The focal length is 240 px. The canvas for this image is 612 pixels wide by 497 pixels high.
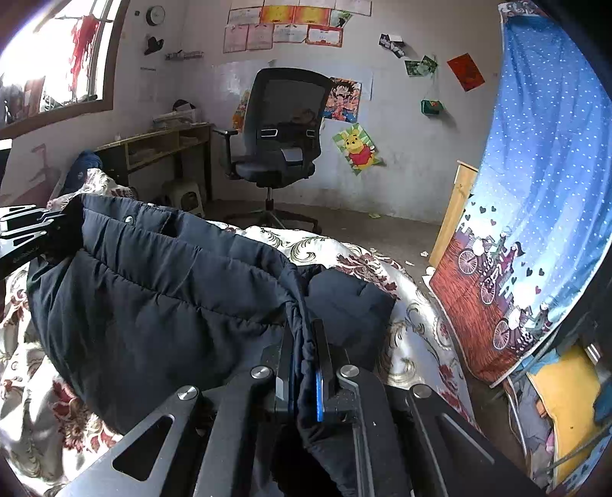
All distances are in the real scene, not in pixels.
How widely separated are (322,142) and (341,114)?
282mm

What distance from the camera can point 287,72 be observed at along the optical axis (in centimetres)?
74.8

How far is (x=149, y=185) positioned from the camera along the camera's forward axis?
4.755 ft

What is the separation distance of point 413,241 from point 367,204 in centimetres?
54.9

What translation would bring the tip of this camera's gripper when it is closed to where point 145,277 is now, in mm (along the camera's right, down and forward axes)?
(-128, -27, 29)

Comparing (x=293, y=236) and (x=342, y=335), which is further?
(x=293, y=236)

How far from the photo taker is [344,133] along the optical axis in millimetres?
1647

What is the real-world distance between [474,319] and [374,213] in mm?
1457

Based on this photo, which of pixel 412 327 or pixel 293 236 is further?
pixel 293 236

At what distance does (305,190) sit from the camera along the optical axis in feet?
6.369

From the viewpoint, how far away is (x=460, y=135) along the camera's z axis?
1.500 meters

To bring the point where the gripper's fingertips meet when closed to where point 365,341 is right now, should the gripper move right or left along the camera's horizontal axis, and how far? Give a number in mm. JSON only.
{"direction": "right", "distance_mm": 81}

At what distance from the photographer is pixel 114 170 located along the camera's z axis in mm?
735

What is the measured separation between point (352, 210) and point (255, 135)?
4.171 ft

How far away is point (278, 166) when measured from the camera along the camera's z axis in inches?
40.89

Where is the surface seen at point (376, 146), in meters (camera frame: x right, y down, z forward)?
(0.599, -0.975, 1.685)

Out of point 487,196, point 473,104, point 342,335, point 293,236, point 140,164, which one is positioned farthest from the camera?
point 473,104

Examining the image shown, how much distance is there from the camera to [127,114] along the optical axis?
96.8cm

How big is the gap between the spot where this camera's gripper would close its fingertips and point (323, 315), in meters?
0.195

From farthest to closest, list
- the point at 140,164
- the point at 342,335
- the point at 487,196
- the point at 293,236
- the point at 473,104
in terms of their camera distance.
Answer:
the point at 473,104 → the point at 140,164 → the point at 487,196 → the point at 293,236 → the point at 342,335

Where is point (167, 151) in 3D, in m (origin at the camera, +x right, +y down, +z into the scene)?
(-0.803, -0.674, 1.100)

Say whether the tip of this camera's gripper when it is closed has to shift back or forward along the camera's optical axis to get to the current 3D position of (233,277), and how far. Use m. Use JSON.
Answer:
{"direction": "forward", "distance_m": 0.029}

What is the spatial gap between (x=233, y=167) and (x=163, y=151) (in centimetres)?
50.1

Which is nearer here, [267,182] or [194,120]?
[267,182]

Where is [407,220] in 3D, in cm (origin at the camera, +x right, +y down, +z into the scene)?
(96.9, -42.8, 201.1)

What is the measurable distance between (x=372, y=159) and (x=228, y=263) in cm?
191.9

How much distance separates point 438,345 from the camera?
0.374 meters
